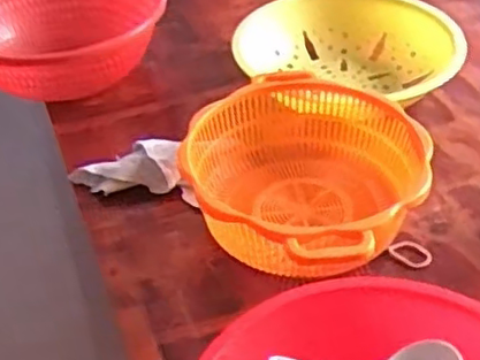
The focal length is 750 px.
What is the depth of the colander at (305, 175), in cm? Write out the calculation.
Opposite edges: (179, 170), (432, 170)
Actual size ≈ 23.4 cm
Size in pixels = 432 - 179 = 253 px
Depth = focal length · actual size / size in pixels = 750 · 23.4 / 253 = 69.4 cm
